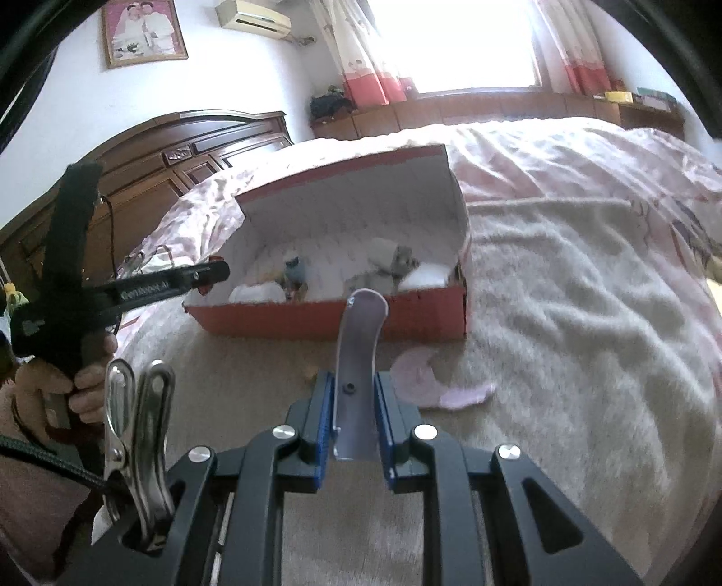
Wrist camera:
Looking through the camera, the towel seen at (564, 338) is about fifteen centimetres away.
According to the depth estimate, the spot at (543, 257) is twenty centimetres from the camera.
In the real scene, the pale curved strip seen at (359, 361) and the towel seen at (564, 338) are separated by fifteen centimetres, point to point.
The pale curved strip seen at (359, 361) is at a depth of eleven centimetres.
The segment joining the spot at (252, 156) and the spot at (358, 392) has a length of one hundred seventy-two centimetres.
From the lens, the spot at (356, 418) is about ten centimetres away.
